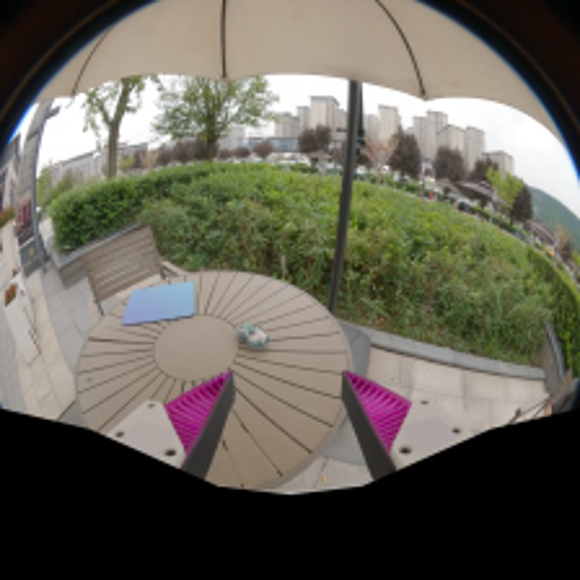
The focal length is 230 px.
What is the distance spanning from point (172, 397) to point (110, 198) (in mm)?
3534

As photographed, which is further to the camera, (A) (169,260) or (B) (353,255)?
(A) (169,260)

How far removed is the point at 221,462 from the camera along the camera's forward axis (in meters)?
0.303

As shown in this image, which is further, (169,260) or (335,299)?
(169,260)

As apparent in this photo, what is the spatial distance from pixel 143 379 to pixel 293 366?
0.374 metres

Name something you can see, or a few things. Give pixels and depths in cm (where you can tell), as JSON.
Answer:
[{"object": "parasol", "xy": [260, 40]}, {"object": "round slatted wooden table", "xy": [182, 363], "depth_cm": 49.0}]

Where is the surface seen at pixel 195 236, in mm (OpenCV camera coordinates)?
(-1098, -606, 2423)

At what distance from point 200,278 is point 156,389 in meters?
0.504

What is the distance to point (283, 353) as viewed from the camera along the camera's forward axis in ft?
1.818

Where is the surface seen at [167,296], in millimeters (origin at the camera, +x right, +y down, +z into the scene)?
(-431, 25, 710)

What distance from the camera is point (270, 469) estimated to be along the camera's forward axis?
0.990ft

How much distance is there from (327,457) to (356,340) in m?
0.830

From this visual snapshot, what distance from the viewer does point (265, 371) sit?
19.77 inches

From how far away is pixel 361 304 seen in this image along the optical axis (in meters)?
1.809

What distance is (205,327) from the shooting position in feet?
1.995

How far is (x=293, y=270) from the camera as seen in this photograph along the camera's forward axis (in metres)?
2.012

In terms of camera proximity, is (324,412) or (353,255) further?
(353,255)

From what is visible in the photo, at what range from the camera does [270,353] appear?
55.2 centimetres
